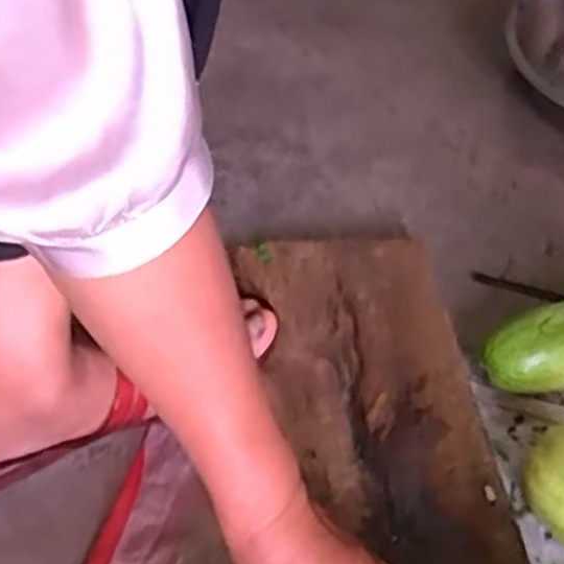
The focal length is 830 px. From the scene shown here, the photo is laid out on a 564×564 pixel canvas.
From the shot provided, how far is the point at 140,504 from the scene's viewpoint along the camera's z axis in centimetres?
55.0

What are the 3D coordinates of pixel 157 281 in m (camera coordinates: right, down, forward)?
(-0.052, -0.001, 0.362)

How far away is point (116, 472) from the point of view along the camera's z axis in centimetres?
57.5

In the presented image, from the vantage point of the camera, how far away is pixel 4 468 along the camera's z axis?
549 mm

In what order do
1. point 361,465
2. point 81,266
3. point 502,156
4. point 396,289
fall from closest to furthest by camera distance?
point 81,266 < point 361,465 < point 396,289 < point 502,156

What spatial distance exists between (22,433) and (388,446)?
226 mm

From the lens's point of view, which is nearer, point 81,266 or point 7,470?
point 81,266

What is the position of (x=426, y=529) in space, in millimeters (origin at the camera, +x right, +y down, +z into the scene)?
(89, 149, 504)

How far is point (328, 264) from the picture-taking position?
64.0 centimetres

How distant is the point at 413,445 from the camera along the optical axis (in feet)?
1.769

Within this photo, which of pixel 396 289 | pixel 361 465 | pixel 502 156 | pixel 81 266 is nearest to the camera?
pixel 81 266

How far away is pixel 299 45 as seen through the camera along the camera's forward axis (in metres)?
0.856

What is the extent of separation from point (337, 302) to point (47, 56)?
13.95 inches

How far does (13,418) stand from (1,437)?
0.054 ft

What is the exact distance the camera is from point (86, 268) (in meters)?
0.352

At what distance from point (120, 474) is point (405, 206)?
314 millimetres

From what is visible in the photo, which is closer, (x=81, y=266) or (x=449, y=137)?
(x=81, y=266)

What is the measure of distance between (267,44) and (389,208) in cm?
28.5

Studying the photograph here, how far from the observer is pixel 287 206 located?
28.10 inches

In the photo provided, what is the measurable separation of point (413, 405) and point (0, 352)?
260mm

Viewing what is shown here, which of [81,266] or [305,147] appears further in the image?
[305,147]

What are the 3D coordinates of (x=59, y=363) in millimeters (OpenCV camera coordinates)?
(-130, 48, 510)

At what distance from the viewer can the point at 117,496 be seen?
55.2cm
